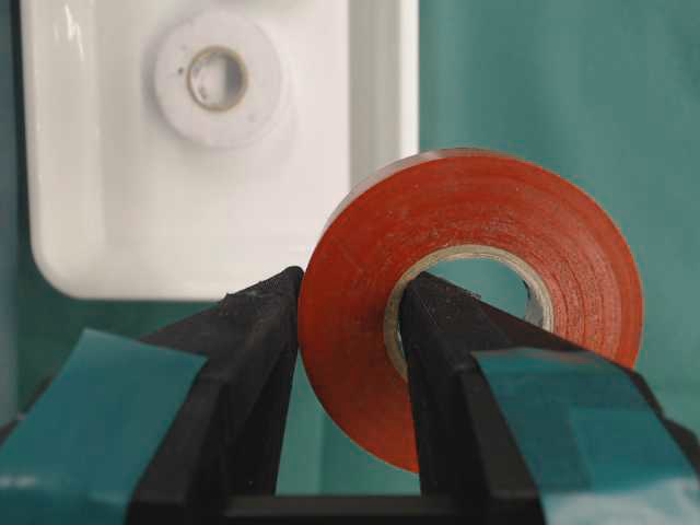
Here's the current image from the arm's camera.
Question: the white roll at (220, 79), width
Answer: 7.6 cm.

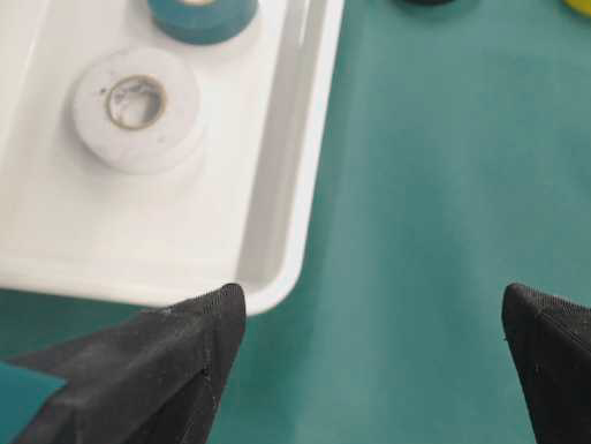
Question: the white tape roll, width
Answer: 7.6 cm.

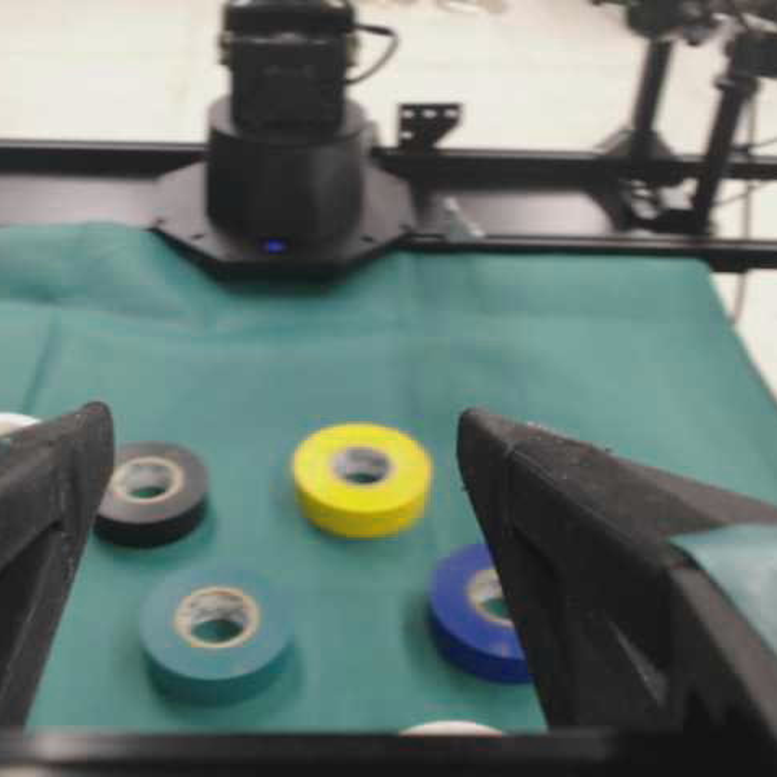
Question: the teal tape roll at (214, 622), width
Answer: 6.9 cm.

